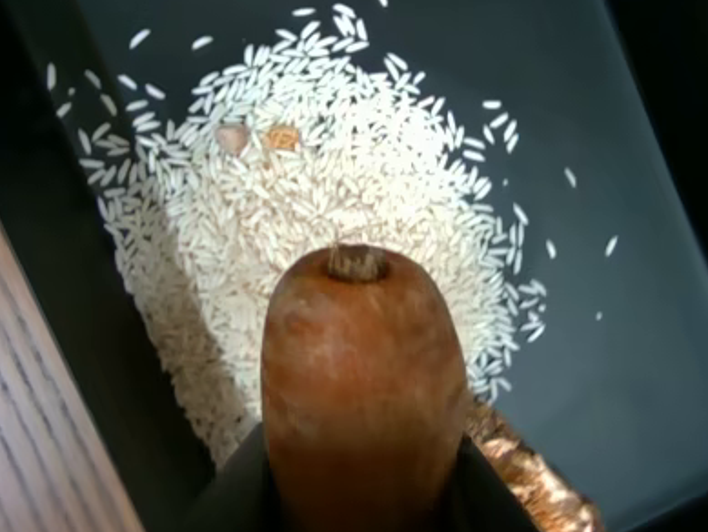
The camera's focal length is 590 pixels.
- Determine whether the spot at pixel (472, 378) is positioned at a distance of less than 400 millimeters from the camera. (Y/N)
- Y
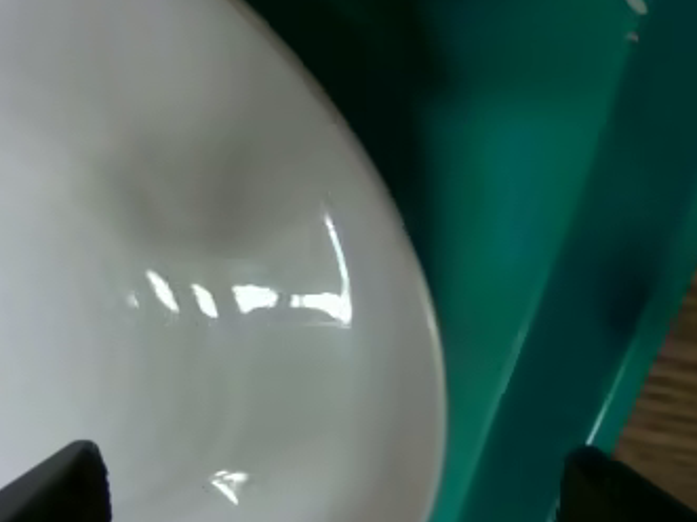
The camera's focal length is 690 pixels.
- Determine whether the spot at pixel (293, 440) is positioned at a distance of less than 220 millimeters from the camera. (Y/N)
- Y
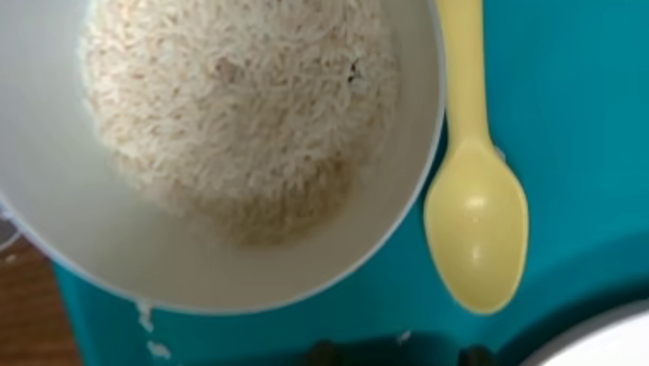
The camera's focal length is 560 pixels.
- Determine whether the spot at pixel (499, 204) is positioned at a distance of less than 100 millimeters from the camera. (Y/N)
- N
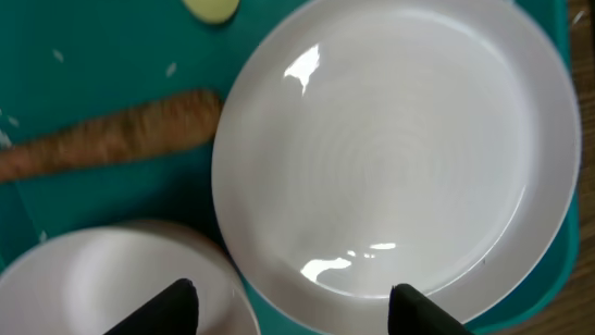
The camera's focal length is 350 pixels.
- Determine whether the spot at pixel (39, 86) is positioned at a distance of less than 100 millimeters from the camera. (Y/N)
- N
